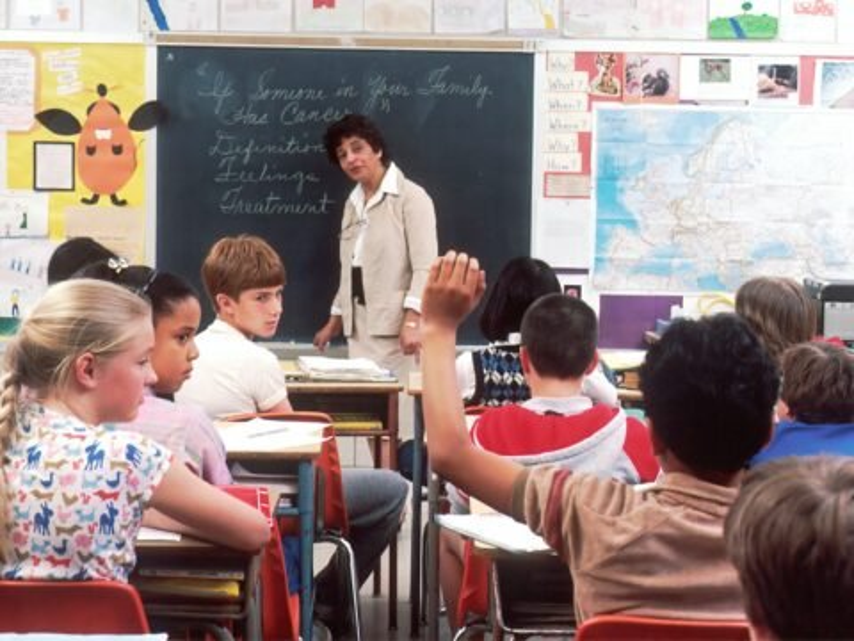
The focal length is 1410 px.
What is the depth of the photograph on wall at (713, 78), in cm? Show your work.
Edge pixels: (679, 78), (755, 80)
Physical span ≈ 34.9 cm
Apparent span = √((755 - 679)² + (80 - 78)²) = 76 px
Depth = focal length × physical span / apparent span = 1410 × 34.9 / 76 = 647.5 cm
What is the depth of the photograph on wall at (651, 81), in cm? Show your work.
Edge pixels: (624, 77), (678, 77)
Physical span ≈ 24.7 cm
Apparent span = 678 - 624 = 54 px
Depth = focal length × physical span / apparent span = 1410 × 24.7 / 54 = 644.9 cm
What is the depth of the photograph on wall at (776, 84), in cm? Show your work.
Edge pixels: (755, 80), (799, 80)
Physical span ≈ 20.2 cm
Apparent span = 799 - 755 = 44 px
Depth = focal length × physical span / apparent span = 1410 × 20.2 / 44 = 647.3 cm
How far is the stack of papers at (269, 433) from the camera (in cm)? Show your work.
Edge pixels: (219, 435), (323, 435)
Physical span ≈ 26.2 cm
Apparent span = 323 - 219 = 104 px
Depth = focal length × physical span / apparent span = 1410 × 26.2 / 104 = 355.2 cm
